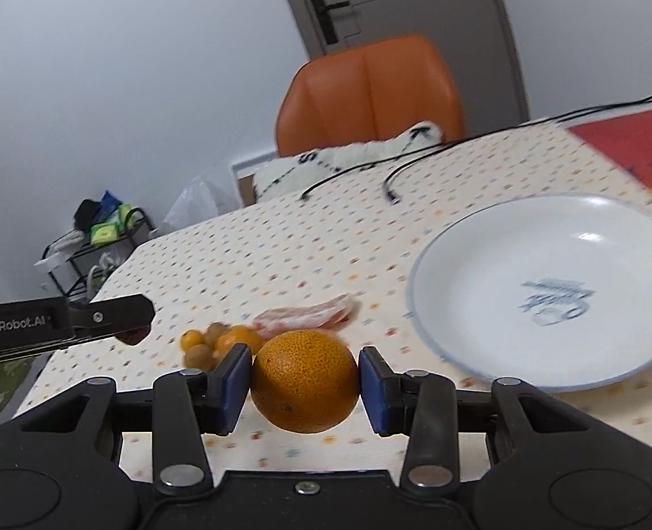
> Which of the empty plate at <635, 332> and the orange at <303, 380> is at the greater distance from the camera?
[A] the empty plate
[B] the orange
A
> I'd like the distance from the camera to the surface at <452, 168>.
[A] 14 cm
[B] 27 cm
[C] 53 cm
C
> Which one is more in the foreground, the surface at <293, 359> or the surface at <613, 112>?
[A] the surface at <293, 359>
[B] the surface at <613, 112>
A
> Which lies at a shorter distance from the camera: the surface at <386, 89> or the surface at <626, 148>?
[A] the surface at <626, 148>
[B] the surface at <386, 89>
A
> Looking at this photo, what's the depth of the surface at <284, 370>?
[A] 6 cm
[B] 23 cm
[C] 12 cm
C
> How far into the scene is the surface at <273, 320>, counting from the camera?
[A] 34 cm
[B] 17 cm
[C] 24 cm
A
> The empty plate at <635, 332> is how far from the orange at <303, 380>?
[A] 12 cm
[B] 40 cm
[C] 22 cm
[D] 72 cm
C
